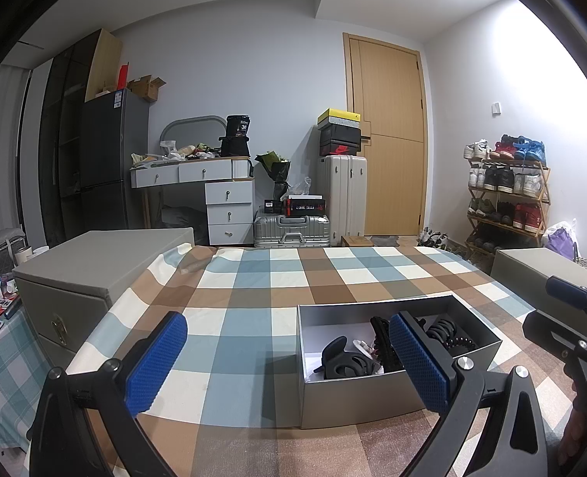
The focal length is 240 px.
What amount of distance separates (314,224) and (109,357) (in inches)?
53.45

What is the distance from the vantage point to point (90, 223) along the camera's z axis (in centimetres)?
150.3

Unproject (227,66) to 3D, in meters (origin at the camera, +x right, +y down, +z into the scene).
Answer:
(-0.598, -1.602, 1.729)

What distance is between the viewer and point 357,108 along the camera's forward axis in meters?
1.97

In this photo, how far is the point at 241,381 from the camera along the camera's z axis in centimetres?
19.5

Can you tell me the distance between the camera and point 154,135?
71.61 inches

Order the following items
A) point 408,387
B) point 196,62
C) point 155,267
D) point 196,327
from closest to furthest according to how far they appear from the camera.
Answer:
point 408,387 < point 196,327 < point 155,267 < point 196,62

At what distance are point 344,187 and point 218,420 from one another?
1.64m

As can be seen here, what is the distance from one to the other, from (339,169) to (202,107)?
136.2cm

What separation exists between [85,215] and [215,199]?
4.106 ft

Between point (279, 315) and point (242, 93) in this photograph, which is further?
point (242, 93)

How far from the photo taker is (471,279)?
39.0 centimetres

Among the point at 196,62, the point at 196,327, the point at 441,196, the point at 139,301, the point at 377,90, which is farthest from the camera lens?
the point at 441,196

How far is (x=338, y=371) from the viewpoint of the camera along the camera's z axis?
180 mm

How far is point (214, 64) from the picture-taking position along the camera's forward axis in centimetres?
170.6

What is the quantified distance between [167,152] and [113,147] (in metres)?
0.47

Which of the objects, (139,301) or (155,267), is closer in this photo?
(139,301)

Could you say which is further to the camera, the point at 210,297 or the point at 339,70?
the point at 339,70

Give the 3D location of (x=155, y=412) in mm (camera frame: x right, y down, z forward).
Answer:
(-119, 150, 140)

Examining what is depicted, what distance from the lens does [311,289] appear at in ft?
1.26

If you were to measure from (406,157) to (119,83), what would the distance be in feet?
9.49

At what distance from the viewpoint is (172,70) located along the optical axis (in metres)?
1.66

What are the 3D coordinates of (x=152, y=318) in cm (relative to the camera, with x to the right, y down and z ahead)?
(-19.6, 11.0, 27.8)
